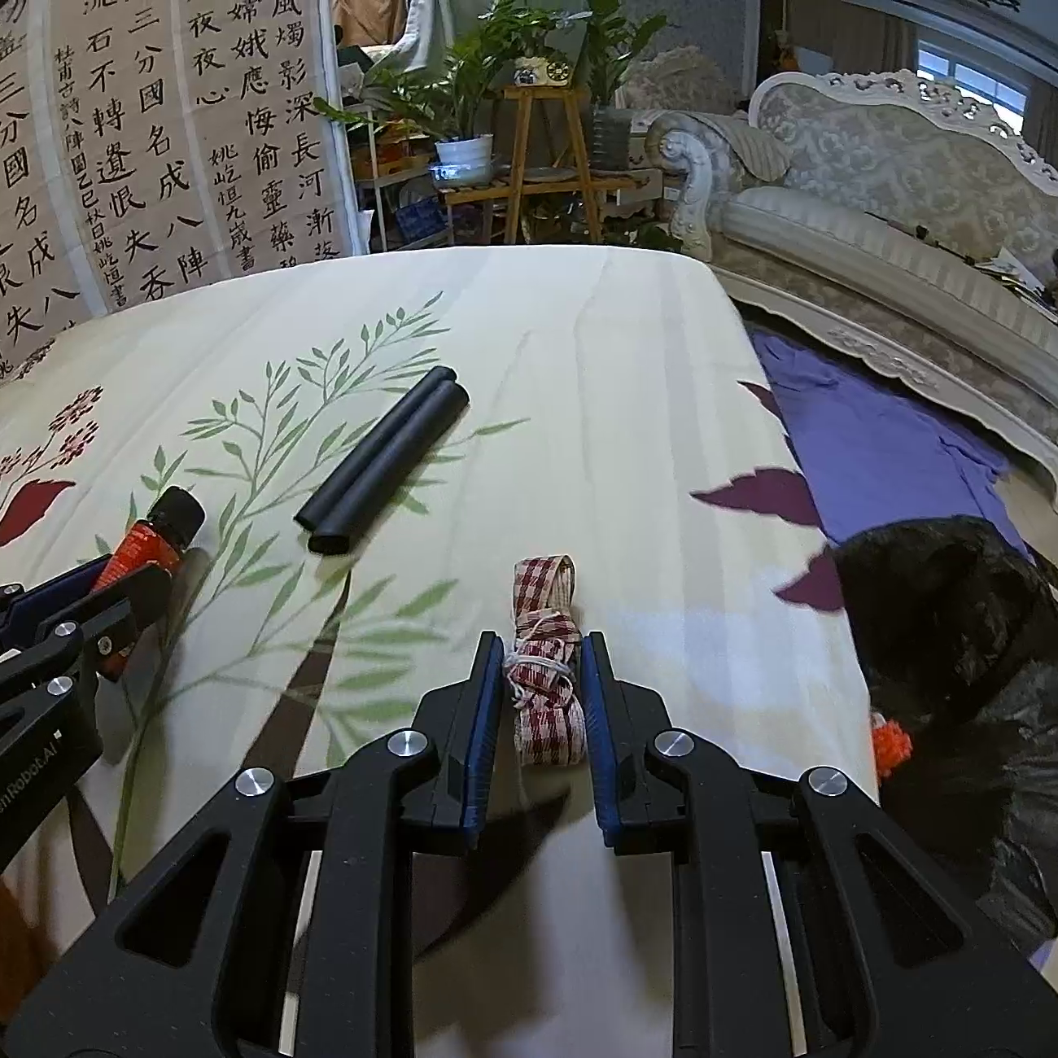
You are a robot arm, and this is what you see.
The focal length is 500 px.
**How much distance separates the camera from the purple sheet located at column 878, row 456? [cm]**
108.2 cm or so.

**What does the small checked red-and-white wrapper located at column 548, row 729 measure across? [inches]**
About 0.6 in.

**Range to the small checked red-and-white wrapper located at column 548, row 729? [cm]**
It's roughly 10.6 cm from the lens.

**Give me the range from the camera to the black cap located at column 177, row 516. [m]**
I'd say 0.139 m.

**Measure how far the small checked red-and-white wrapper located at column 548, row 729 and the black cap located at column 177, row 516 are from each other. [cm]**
14.0 cm or so.

